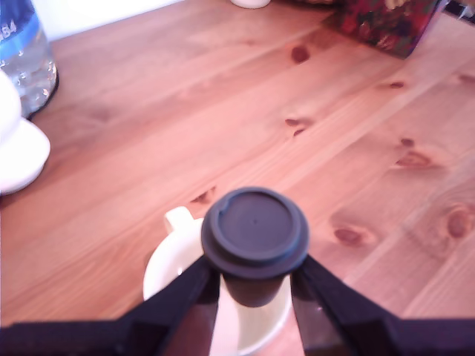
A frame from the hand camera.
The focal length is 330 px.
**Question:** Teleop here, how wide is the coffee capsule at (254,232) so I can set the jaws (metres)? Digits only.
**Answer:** 0.035

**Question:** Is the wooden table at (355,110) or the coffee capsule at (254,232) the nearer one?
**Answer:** coffee capsule

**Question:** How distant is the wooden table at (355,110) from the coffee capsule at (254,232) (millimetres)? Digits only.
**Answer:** 341

